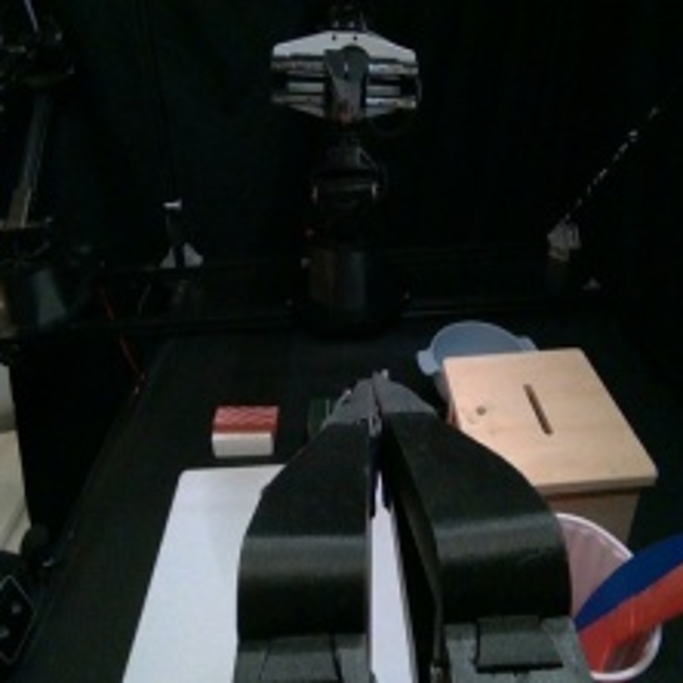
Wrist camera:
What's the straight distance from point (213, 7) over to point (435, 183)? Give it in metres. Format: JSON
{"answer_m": 0.470}
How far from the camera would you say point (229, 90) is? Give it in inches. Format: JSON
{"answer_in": 35.3}
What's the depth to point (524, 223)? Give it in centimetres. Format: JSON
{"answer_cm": 98.0}
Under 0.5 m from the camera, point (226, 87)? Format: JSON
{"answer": false}
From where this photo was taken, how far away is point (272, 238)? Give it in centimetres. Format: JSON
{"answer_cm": 98.0}
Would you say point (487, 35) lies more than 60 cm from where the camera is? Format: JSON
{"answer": true}
